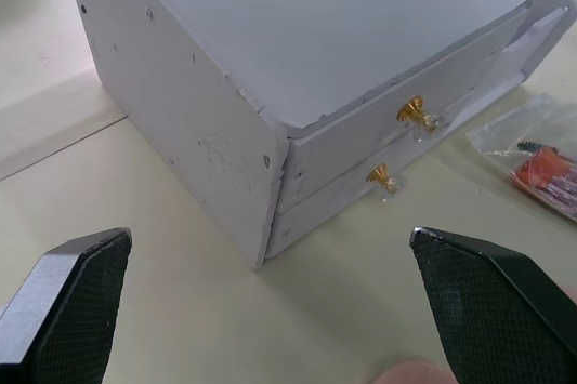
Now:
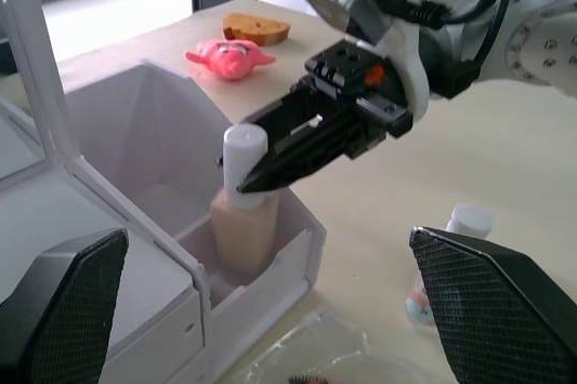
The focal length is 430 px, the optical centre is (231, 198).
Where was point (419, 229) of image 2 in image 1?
on the gripper
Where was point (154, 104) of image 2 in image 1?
out of view
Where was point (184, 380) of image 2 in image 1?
[451, 111]
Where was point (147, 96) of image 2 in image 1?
out of view
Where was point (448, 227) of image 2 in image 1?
out of view
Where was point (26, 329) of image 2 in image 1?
on the gripper
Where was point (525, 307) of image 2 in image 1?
on the gripper
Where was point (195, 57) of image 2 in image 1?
out of view
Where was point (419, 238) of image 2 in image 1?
on the gripper
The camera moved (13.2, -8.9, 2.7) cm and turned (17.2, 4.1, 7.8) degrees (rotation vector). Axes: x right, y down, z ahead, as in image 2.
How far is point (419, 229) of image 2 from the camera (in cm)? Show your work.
In image 1: it moves with the camera, so can't triangulate
Depth by eye: about 9.6 cm
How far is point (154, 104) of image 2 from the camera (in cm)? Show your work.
In image 1: out of view, so can't triangulate
Depth by eye: about 34.0 cm
